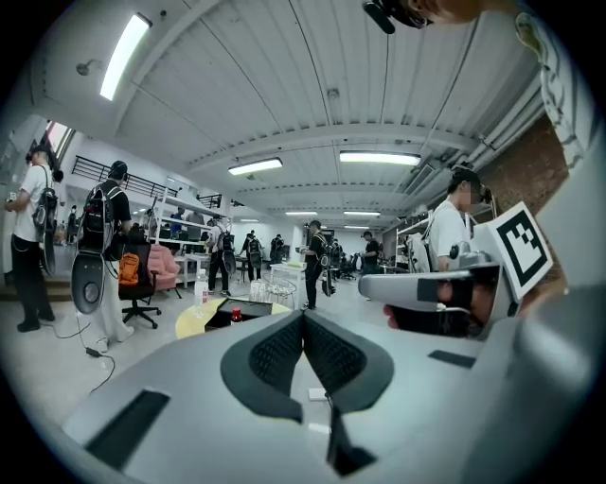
Relative to the camera, the point at column 276, row 150 sits at a depth of 2.43 meters.
Relative to the camera, the point at column 204, row 132 sits at a depth of 1.82 meters.
Relative to the camera, the bottle at column 236, row 315 sits at a depth of 0.49 meters.
Relative to the camera, the point at column 365, row 162 sits at a depth of 2.54 meters.
Relative to the camera, the point at column 410, row 167 sits at a depth of 2.38 meters.
Relative to the camera, the point at column 309, row 273 sits at a depth of 2.34 meters.
The range from the camera to the point at column 264, row 219 is 5.60 meters.
